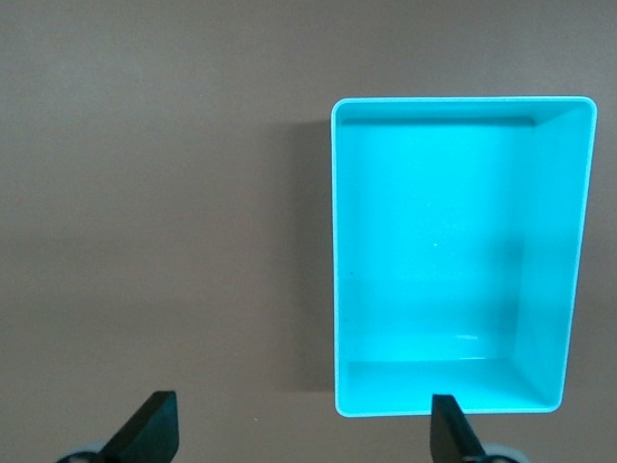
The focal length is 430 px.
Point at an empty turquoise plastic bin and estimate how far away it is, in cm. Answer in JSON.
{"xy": [351, 245], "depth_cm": 50.9}
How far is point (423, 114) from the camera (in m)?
0.46
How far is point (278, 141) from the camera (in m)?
0.48
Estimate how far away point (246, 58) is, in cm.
46.4
